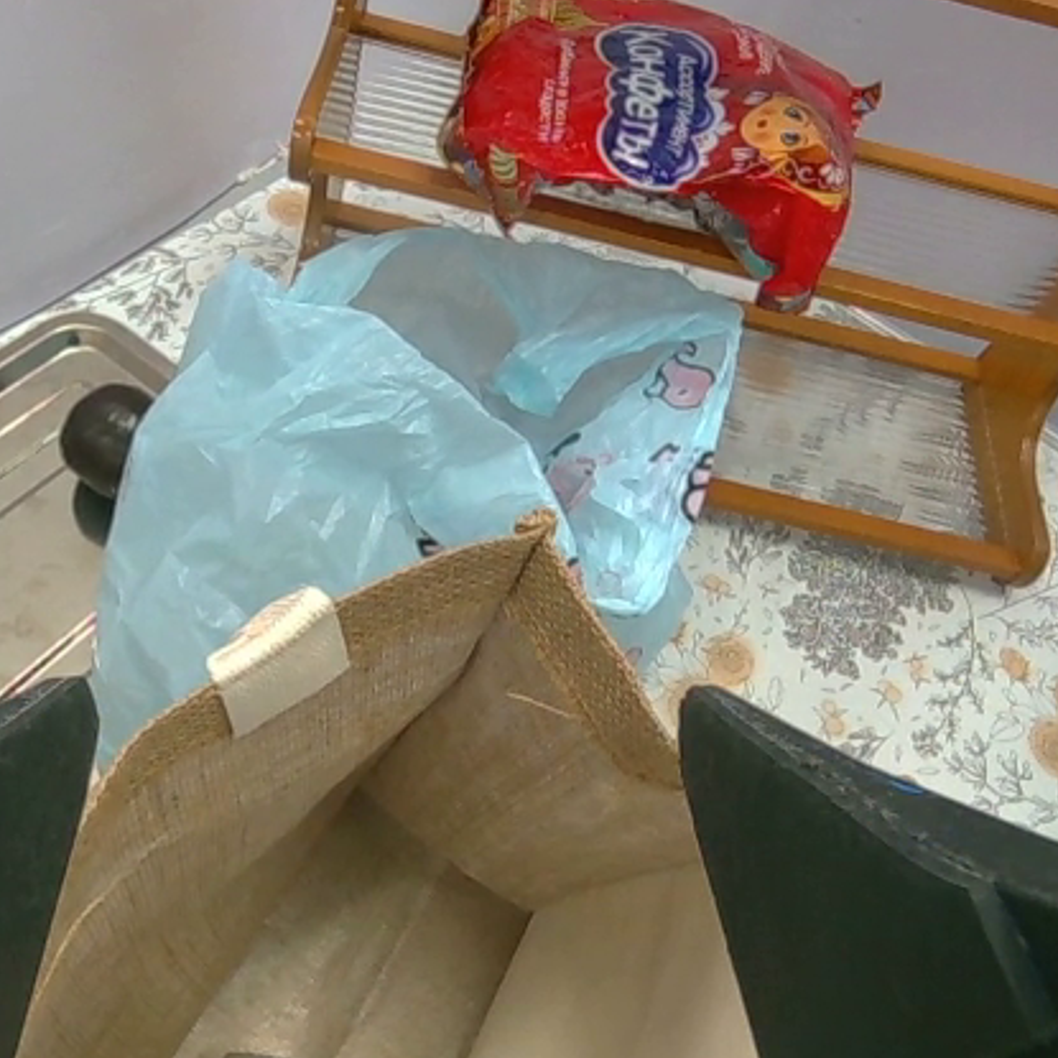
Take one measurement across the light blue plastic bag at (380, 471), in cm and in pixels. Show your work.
Physical span ≈ 29.2 cm
Edges: (114, 526), (726, 400)
Apparent span = sqrt((726 - 114)^2 + (526 - 400)^2) = 625 px
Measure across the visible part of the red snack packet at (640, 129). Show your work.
Physical span ≈ 18.9 cm
Edges: (465, 75), (847, 193)
Apparent span = sqrt((847 - 465)^2 + (193 - 75)^2) = 400 px
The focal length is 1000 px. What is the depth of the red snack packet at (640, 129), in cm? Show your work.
Depth = focal length * physical span / apparent span = 1000 * 18.9 / 400 = 47.2 cm
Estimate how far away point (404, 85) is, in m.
0.598
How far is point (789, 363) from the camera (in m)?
0.711
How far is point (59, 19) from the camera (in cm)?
54.5
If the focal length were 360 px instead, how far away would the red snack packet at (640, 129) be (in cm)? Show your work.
Depth = focal length * physical span / apparent span = 360 * 18.9 / 400 = 17.0 cm
